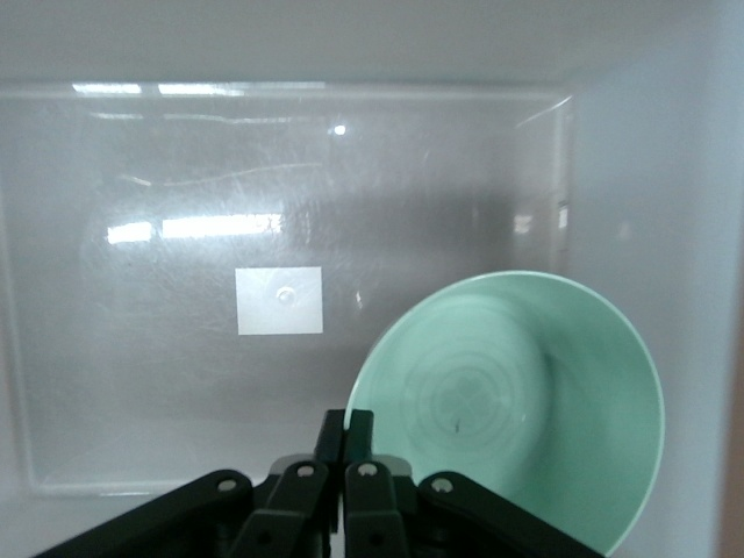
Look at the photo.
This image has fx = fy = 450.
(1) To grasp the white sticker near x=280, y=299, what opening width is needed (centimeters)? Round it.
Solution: 4 cm
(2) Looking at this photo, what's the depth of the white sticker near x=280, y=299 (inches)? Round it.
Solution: 9 in
